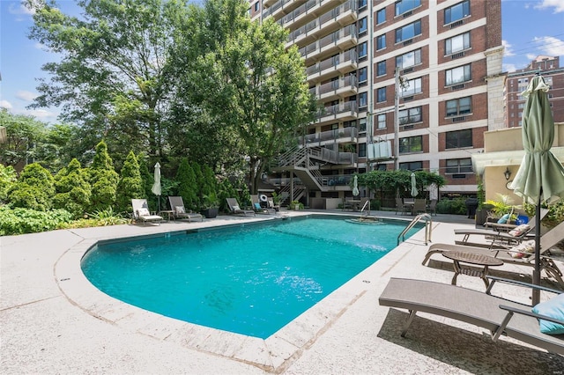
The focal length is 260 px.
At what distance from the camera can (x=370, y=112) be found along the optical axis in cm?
2580

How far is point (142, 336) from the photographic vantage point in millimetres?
2551

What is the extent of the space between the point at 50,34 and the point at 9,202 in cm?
1426

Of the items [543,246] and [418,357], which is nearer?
[418,357]

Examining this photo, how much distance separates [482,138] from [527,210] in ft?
51.5

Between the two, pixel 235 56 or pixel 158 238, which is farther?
pixel 235 56

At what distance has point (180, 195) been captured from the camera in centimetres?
1481

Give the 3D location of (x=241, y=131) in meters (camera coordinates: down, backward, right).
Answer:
(-3.63, -17.14, -2.66)

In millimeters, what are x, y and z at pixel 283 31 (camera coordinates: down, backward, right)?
(-11069, -18688, 94)

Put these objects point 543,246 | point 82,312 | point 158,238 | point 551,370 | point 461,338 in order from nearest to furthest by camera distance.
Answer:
point 551,370
point 461,338
point 82,312
point 543,246
point 158,238

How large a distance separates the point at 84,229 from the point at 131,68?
14225 mm

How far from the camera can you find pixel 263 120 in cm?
1725

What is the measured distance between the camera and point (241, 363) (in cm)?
216

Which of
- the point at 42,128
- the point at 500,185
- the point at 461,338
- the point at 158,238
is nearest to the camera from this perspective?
the point at 461,338

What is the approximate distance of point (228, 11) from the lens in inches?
688

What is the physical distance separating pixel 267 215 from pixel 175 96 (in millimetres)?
10293

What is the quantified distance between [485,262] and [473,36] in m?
24.5

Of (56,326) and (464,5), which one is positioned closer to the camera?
(56,326)

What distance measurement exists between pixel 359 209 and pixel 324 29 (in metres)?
20.5

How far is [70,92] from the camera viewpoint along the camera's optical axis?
18.4m

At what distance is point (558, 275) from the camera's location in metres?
3.82

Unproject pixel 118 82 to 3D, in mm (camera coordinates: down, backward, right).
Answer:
(-7477, -18750, -11606)

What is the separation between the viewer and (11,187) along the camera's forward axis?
31.9ft
